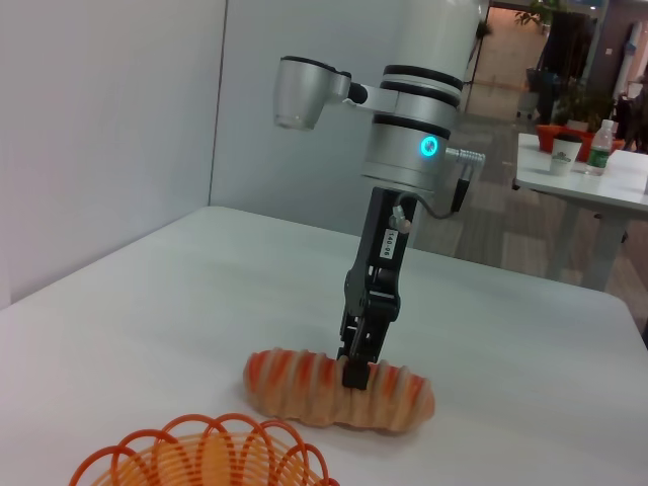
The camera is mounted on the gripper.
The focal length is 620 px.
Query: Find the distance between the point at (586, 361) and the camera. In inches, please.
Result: 23.3 in
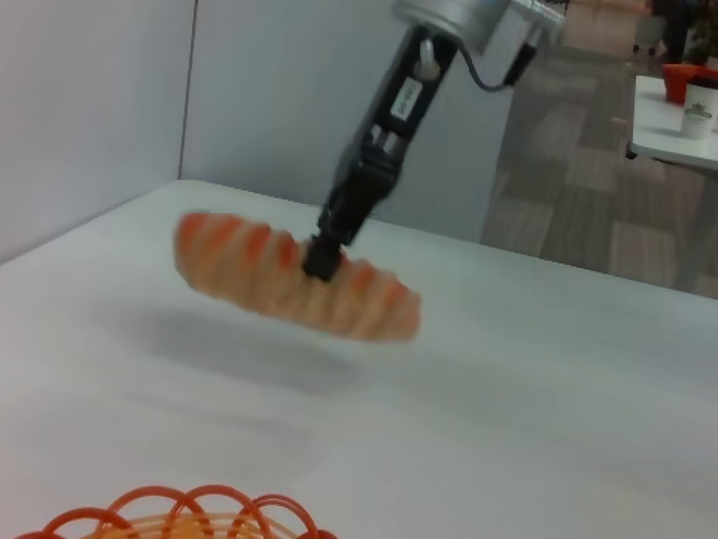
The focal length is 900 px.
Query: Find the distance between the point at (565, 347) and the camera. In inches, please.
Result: 25.8 in
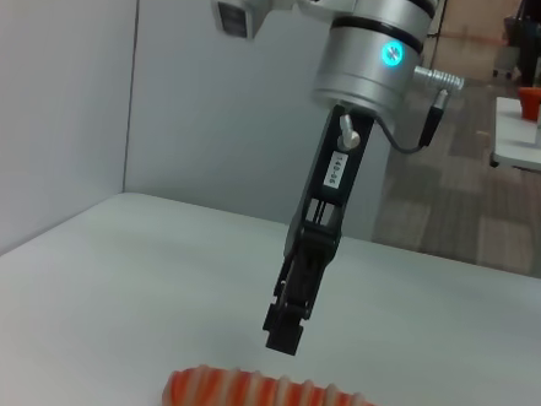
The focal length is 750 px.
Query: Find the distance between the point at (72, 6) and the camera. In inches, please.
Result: 27.5 in
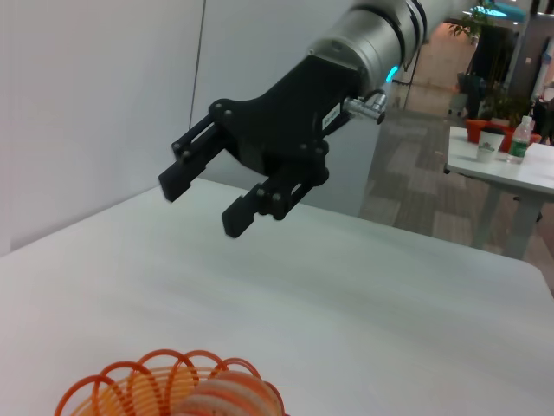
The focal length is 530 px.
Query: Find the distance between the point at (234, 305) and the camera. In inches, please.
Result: 20.3 in
